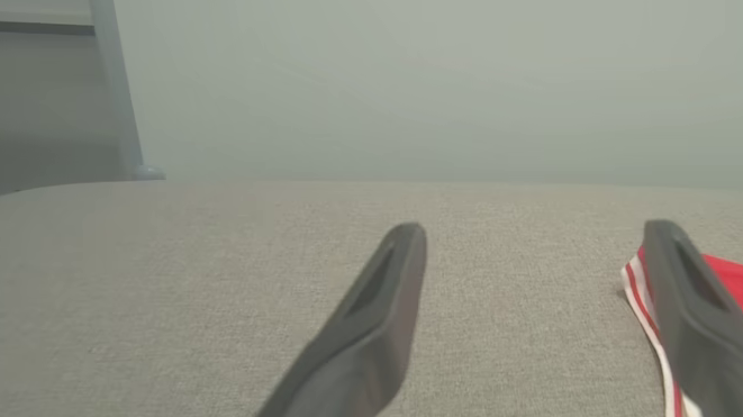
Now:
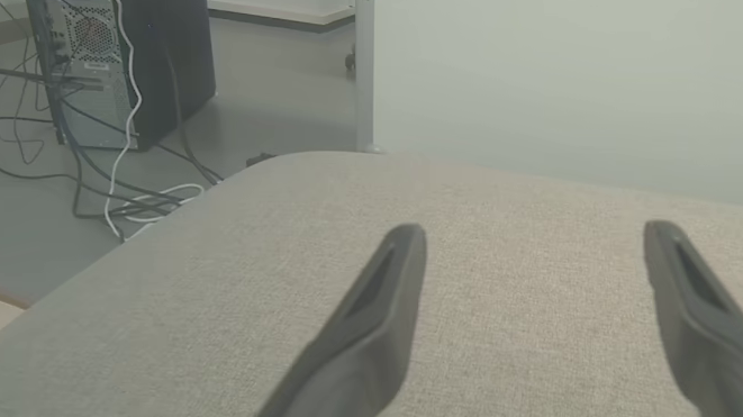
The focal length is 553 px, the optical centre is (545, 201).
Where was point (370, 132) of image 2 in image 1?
[137, 150]
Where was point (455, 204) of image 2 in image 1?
[205, 237]
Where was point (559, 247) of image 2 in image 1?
[335, 273]
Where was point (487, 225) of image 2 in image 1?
[244, 259]
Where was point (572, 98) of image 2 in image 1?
[376, 86]
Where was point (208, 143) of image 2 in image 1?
out of view
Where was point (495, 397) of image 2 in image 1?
out of view
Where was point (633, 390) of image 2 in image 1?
out of view
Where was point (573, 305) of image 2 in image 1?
hidden
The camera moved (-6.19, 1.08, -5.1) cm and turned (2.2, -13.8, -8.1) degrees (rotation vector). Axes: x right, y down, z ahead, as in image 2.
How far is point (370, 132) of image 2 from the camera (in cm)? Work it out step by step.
In image 1: (137, 150)
Lens distortion: too large to triangulate
Estimated depth ≈ 86.5 cm
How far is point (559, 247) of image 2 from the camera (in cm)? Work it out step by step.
In image 1: (335, 273)
Lens distortion: small
Corrected for the turn = (335, 273) rotated by (-2.2, 13.8, 8.1) degrees = (467, 270)
Parallax in x = 467 - 559 = -92 px
Pixels from centre = 467 - 545 = -78 px
Depth = (focal length · move right - pixels from centre · move ahead) / parallax = (553 · (-6.19) - (-78) · (-5.1)) / (-92) = (-3423.07 - 397.8) / (-92) = -3820.87 / (-92) = 41.5 cm
